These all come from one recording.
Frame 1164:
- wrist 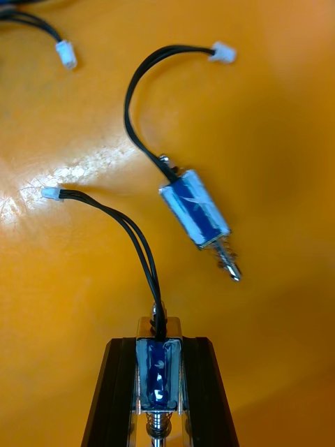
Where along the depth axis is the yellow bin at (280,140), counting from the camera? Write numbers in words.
Eleven centimetres
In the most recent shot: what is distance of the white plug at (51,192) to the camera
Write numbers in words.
Twelve centimetres
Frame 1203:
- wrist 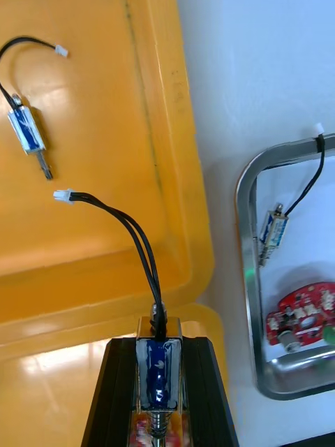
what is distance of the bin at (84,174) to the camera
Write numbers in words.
Twenty-two centimetres
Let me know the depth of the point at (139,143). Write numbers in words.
Twenty-two centimetres
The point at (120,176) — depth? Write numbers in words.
Twenty-two centimetres
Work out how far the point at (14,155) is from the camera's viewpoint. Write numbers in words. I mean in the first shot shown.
Eleven centimetres
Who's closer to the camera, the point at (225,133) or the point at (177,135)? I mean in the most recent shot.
The point at (177,135)
